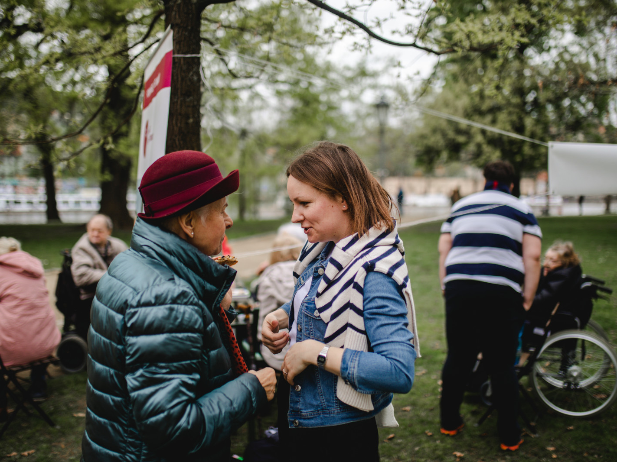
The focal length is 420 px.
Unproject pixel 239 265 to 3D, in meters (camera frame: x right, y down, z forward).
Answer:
(-1.69, 0.85, 10.33)

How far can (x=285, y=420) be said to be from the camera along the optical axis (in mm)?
1670

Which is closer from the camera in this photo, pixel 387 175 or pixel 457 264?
pixel 457 264

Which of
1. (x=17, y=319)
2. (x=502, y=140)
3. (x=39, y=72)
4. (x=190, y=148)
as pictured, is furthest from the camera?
(x=502, y=140)

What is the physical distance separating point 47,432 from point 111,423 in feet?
10.2

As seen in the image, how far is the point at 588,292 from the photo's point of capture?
12.9ft

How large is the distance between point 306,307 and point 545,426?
3.25 metres

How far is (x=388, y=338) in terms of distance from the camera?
138cm

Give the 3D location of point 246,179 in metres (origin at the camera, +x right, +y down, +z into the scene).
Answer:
(-3.86, -3.25, 26.38)

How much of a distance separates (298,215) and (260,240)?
14925 millimetres

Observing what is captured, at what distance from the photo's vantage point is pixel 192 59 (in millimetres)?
3050

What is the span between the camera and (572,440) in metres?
3.44

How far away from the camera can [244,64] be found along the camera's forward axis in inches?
211

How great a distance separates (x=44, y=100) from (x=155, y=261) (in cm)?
951

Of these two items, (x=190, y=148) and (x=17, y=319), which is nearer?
(x=190, y=148)

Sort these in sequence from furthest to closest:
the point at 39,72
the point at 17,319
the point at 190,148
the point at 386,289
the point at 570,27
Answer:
the point at 570,27 → the point at 39,72 → the point at 17,319 → the point at 190,148 → the point at 386,289

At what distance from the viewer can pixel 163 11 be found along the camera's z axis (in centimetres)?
336

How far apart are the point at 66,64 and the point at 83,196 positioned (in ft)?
153

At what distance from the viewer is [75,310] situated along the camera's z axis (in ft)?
17.1

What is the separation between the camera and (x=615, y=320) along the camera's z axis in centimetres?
583

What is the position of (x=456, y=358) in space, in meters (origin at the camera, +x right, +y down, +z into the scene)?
(1.17, 1.01, 3.30)

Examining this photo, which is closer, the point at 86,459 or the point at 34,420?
the point at 86,459

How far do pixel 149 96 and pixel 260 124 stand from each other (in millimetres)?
13337
